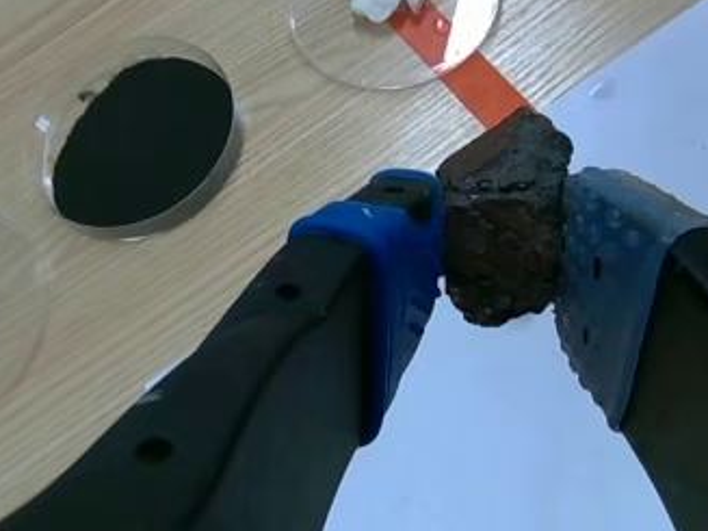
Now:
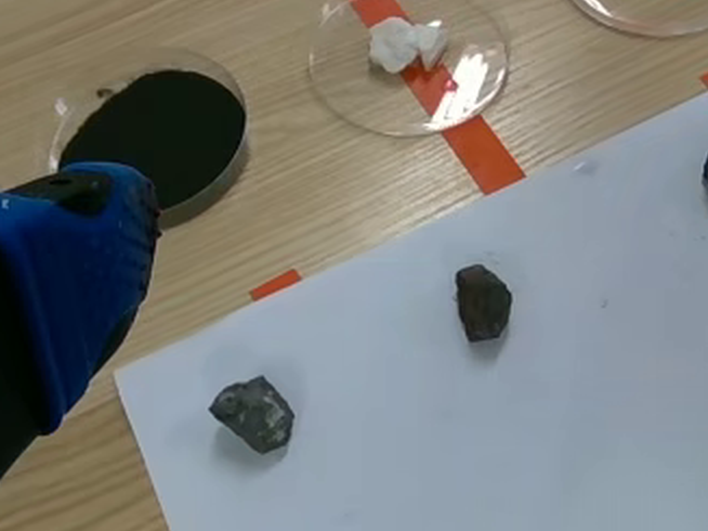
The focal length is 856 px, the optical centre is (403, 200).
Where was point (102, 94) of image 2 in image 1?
[85, 97]
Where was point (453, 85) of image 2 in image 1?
[445, 24]
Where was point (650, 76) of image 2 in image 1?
out of view
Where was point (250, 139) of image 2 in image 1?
[241, 120]
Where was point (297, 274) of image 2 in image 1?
hidden
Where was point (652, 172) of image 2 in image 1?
[671, 83]
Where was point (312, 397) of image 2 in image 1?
hidden
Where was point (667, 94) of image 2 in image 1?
out of view
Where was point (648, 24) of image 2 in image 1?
out of view
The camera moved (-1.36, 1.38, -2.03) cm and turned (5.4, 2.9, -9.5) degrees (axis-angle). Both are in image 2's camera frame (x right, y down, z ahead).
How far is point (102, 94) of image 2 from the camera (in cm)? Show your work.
In image 1: (85, 97)
Lens distortion: small
Corrected for the turn = (85, 97) rotated by (-5.4, -2.9, 9.5) degrees = (53, 122)
Shift in x = 53 - 102 = -49 px
Pixels from centre = 53 - 403 = -350 px
Depth = (focal length · move right - pixels from centre · move ahead) / shift = (856 · (-1.36) - (-350) · (-2.03)) / (-49) = (-1164.16 - 710.5) / (-49) = -1874.66 / (-49) = 38.3 cm
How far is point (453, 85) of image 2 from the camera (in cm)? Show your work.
In image 1: (445, 24)
Lens distortion: small
Corrected for the turn = (445, 24) rotated by (-5.4, -2.9, 9.5) degrees = (423, 112)
Shift in x = 423 - 453 = -30 px
Pixels from centre = 423 - 403 = 20 px
Depth = (focal length · move right - pixels from centre · move ahead) / shift = (856 · (-1.36) - 20 · (-2.03)) / (-30) = (-1164.16 - (-40.6)) / (-30) = -1123.56 / (-30) = 37.5 cm
